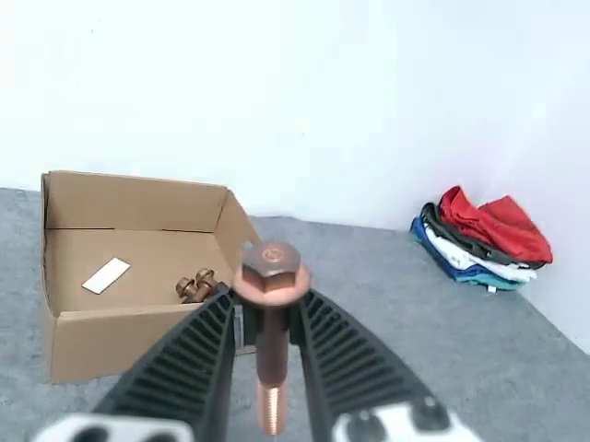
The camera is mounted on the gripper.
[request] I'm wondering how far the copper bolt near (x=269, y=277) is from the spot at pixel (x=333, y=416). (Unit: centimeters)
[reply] 4.1 cm.
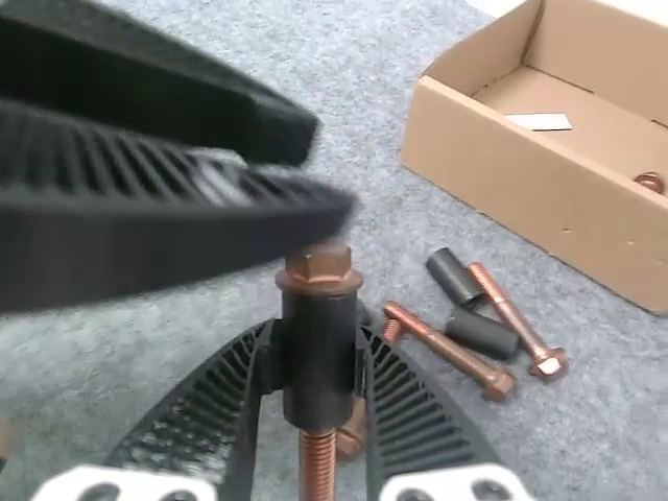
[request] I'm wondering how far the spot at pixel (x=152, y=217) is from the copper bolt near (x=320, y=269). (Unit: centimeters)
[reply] 5.2 cm.
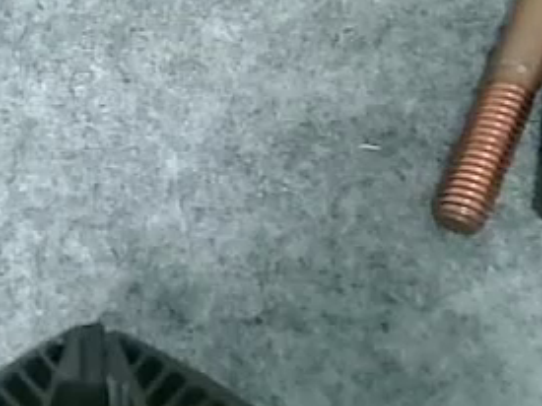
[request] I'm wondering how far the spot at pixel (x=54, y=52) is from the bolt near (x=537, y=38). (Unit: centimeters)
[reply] 8.8 cm.
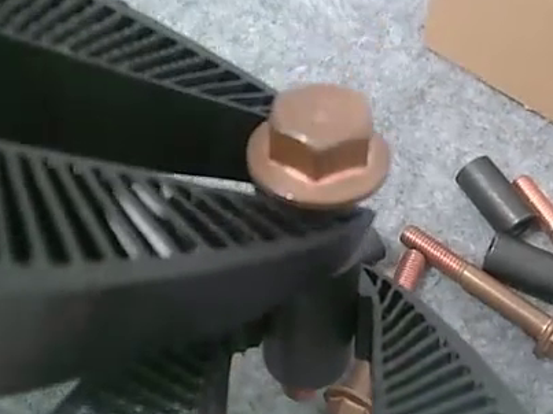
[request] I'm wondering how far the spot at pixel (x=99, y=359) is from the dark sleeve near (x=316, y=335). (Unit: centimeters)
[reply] 5.2 cm.
